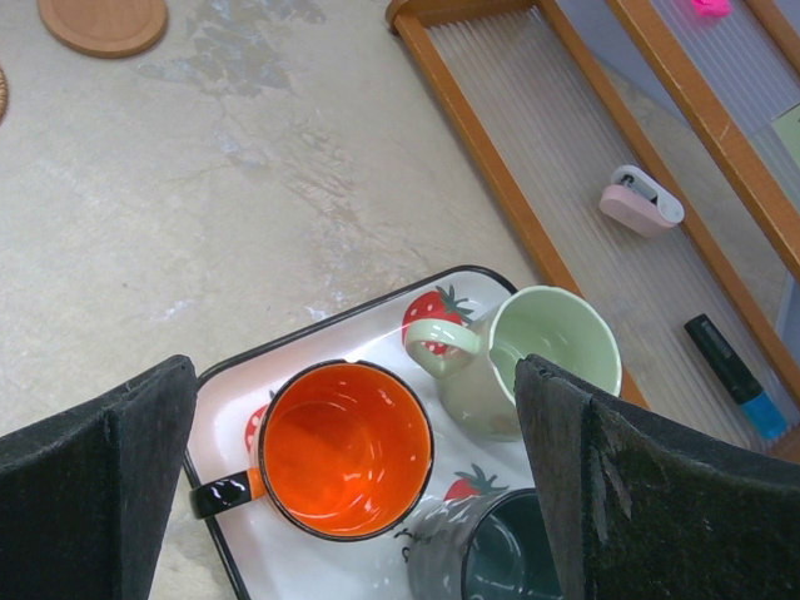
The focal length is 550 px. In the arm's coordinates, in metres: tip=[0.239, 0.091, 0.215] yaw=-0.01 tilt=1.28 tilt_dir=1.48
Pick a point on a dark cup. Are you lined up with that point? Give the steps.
Dark cup: pixel (496, 573)
Spot straight below the gripper: (273, 452)
Error right in the image ≈ 0.146 m
Error up in the image ≈ -0.071 m
Image right, in the arm's axes = (cos(yaw), sin(yaw)) = (cos(-0.01), sin(-0.01)) = (1.000, -0.010)
Image up, in the arm's axes = (-sin(yaw), cos(yaw)) = (0.010, 1.000)
Move = error right × image right + error up × image up = 0.146 × (1.000, -0.010) + (-0.071) × (0.010, 1.000) = (0.145, -0.072) m
Target = tip + move = (0.239, 0.091) + (0.145, -0.072) = (0.384, 0.019) m
Length of the move = √(0.145² + (-0.072)²) = 0.162 m
Lined up (within 0.02 m)? 0.162 ≥ 0.02, so no
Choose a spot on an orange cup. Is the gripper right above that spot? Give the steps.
Orange cup: pixel (341, 447)
Spot straight below the gripper: (273, 452)
Error right in the image ≈ 0.042 m
Error up in the image ≈ 0.003 m
Image right, in the arm's axes = (cos(yaw), sin(yaw)) = (cos(-0.01), sin(-0.01)) = (1.000, -0.010)
Image up, in the arm's axes = (-sin(yaw), cos(yaw)) = (0.010, 1.000)
Move = error right × image right + error up × image up = 0.042 × (1.000, -0.010) + 0.003 × (0.010, 1.000) = (0.042, 0.003) m
Target = tip + move = (0.239, 0.091) + (0.042, 0.003) = (0.281, 0.094) m
Length of the move = √(0.042² + 0.003²) = 0.042 m
Lined up (within 0.02 m)? 0.042 ≥ 0.02, so no
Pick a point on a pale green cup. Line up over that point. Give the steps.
Pale green cup: pixel (547, 325)
Spot straight below the gripper: (273, 452)
Error right in the image ≈ 0.166 m
Error up in the image ≈ 0.079 m
Image right, in the arm's axes = (cos(yaw), sin(yaw)) = (cos(-0.01), sin(-0.01)) = (1.000, -0.010)
Image up, in the arm's axes = (-sin(yaw), cos(yaw)) = (0.010, 1.000)
Move = error right × image right + error up × image up = 0.166 × (1.000, -0.010) + 0.079 × (0.010, 1.000) = (0.167, 0.077) m
Target = tip + move = (0.239, 0.091) + (0.167, 0.077) = (0.406, 0.168) m
Length of the move = √(0.167² + 0.077²) = 0.184 m
Already lined up (within 0.02 m)? 0.184 ≥ 0.02, so no
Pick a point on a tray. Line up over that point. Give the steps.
Tray: pixel (289, 566)
Spot straight below the gripper: (273, 452)
Error right in the image ≈ 0.015 m
Error up in the image ≈ -0.065 m
Image right, in the arm's axes = (cos(yaw), sin(yaw)) = (cos(-0.01), sin(-0.01)) = (1.000, -0.010)
Image up, in the arm's axes = (-sin(yaw), cos(yaw)) = (0.010, 1.000)
Move = error right × image right + error up × image up = 0.015 × (1.000, -0.010) + (-0.065) × (0.010, 1.000) = (0.014, -0.065) m
Target = tip + move = (0.239, 0.091) + (0.014, -0.065) = (0.253, 0.026) m
Length of the move = √(0.014² + (-0.065)²) = 0.066 m
Already lined up (within 0.02 m)? 0.066 ≥ 0.02, so no
